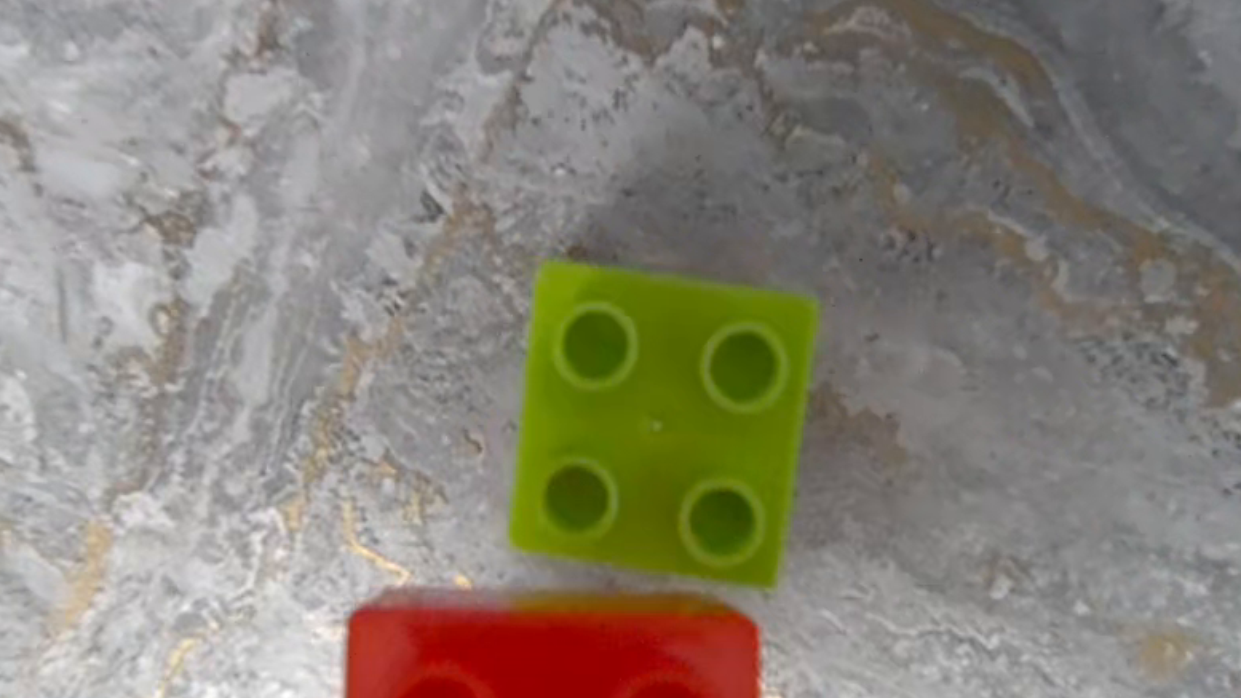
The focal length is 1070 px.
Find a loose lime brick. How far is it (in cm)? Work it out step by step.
Location: (663, 427)
Edges: (523, 403), (801, 445)
Span in pixels = sqrt((801 - 523)**2 + (445 - 403)**2) = 281 px
Real span ~ 3.1 cm
Depth = focal length * real span / span in pixels = 1070 * 3.1 / 281 = 11.8 cm
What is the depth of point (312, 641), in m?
0.168
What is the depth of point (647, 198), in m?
0.156
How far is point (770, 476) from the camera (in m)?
0.118
